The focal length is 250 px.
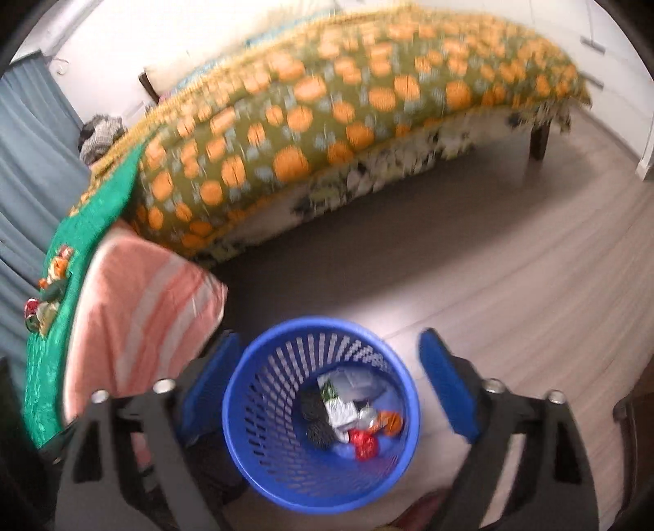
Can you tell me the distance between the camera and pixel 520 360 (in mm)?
385

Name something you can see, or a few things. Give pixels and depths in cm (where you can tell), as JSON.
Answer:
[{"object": "green cloth", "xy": [53, 326]}, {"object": "pink striped pillow", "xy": [138, 310], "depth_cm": 27.1}, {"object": "orange-patterned cover", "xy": [348, 102], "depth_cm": 30.8}]

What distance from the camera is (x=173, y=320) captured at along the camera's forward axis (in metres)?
0.354

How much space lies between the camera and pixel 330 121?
315mm

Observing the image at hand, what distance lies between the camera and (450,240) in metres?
0.576

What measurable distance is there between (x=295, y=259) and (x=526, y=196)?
72.5 centimetres

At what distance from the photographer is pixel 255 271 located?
2.421ft

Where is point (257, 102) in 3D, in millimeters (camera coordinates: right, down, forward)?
(-111, -268, 327)

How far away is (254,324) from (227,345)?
1.886 feet

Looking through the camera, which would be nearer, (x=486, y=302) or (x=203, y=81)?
(x=486, y=302)

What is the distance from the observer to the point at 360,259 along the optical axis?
636mm

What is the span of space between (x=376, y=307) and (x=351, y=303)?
0.060 m

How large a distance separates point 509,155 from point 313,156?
760 millimetres

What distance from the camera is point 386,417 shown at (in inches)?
15.29

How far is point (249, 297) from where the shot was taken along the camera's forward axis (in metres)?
0.696

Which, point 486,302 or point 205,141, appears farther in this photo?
point 486,302

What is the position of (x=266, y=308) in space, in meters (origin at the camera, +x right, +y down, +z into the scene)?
(-0.162, 0.105, 0.659)

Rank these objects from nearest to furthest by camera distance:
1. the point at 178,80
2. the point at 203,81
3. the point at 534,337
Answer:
the point at 534,337 → the point at 203,81 → the point at 178,80
